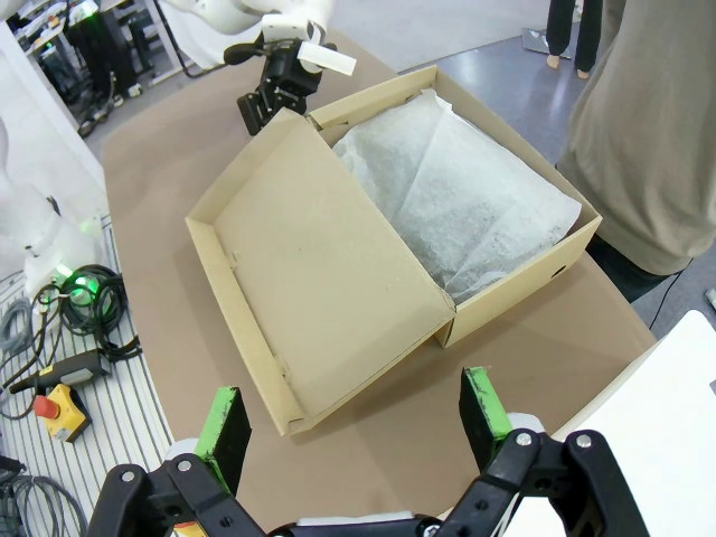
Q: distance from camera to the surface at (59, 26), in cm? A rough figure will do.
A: 184 centimetres
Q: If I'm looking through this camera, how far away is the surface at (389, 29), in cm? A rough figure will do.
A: 238 centimetres
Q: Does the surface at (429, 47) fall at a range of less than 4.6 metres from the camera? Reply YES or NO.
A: YES
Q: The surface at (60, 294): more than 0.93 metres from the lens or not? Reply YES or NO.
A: NO
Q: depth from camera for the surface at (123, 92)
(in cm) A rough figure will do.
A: 237 centimetres
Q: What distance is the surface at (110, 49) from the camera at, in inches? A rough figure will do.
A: 84 inches
